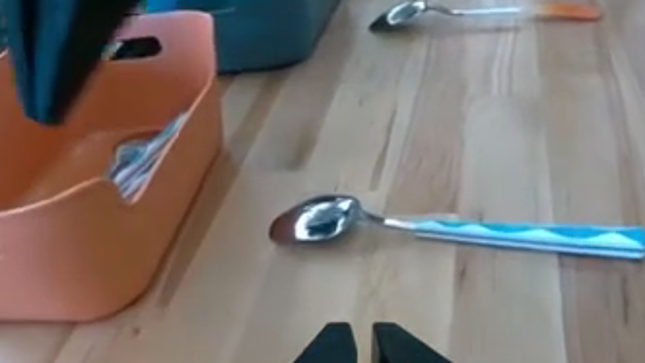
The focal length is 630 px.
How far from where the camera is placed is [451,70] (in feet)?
1.441

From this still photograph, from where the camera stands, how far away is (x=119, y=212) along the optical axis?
27.4 cm

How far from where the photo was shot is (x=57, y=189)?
401 mm

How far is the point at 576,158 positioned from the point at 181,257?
21.3cm

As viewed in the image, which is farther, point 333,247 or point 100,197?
point 333,247

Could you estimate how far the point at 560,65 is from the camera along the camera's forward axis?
16.42 inches

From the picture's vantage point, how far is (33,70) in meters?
0.239

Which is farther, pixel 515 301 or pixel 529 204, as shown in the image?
pixel 529 204

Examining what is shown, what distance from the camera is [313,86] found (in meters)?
0.460

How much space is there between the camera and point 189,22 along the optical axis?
15.69 inches

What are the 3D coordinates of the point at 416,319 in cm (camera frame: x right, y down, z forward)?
(4.0, 5.8, 26.3)

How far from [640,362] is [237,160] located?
0.254 meters

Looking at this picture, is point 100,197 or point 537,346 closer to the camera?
point 537,346

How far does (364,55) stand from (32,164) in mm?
248

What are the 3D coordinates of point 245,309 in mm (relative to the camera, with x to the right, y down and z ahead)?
(-36, 60, 287)

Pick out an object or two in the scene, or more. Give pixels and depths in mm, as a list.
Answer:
- orange bin (33,181): 405 mm

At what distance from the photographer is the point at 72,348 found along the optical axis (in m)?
0.286

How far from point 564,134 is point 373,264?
13.9 cm
